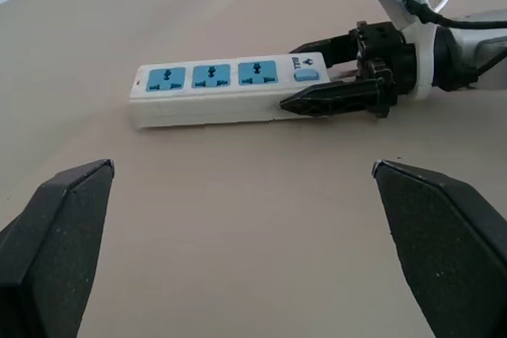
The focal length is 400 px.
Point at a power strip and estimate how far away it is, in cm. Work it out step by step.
Location: (219, 91)
Endpoints: (130, 97), (314, 84)
Apparent size = sqrt((314 - 130)**2 + (97 - 84)**2) = 184 px
Physical size ~ 15.7 cm
Distance from the camera = focal length * physical size / apparent size = 400 * 15.7 / 184 = 34.1 cm
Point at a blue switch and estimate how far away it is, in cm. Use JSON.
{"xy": [301, 74], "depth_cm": 33.3}
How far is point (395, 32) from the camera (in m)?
0.317
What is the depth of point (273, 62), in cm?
35.3
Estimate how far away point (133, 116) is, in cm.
35.8
